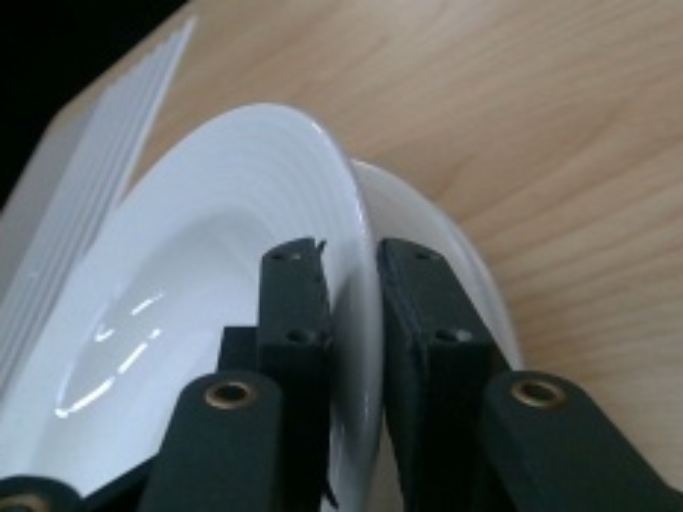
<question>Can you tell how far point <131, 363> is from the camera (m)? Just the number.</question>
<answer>0.225</answer>
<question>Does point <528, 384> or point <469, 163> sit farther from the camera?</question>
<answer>point <469, 163></answer>
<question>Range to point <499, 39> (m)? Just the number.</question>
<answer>0.242</answer>
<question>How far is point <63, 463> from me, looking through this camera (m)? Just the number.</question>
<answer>0.220</answer>
